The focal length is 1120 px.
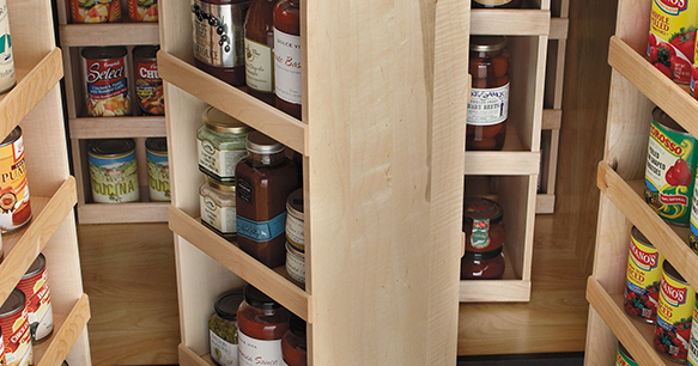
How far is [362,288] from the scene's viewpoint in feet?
5.17

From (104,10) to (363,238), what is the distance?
62cm

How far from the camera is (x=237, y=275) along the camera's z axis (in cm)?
183

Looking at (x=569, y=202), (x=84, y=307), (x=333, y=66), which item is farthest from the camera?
(x=569, y=202)

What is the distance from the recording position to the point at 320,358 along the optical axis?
5.14ft

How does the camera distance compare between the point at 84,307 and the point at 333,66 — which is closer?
the point at 333,66

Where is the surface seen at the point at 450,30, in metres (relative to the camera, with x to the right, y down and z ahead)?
(0.14, -0.21, 1.51)

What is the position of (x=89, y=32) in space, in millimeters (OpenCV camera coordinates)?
(-416, -241, 1808)

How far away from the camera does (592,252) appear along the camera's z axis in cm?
203

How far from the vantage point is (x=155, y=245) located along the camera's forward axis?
2017 mm

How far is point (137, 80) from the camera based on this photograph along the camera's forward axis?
1.95 metres

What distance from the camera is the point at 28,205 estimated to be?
4.96 feet

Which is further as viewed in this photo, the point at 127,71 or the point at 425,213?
the point at 127,71

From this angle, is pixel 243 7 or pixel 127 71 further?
pixel 127 71

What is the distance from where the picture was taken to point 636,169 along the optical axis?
1645mm

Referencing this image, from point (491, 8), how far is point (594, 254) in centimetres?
45

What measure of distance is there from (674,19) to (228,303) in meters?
0.83

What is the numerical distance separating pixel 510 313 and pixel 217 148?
25.0 inches

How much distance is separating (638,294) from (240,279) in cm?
67

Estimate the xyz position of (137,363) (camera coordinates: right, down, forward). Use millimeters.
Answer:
(-360, 306, 1903)

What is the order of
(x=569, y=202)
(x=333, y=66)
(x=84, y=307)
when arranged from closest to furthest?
(x=333, y=66)
(x=84, y=307)
(x=569, y=202)

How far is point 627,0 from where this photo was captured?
1.52 m

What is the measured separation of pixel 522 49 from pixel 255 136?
1.63 feet
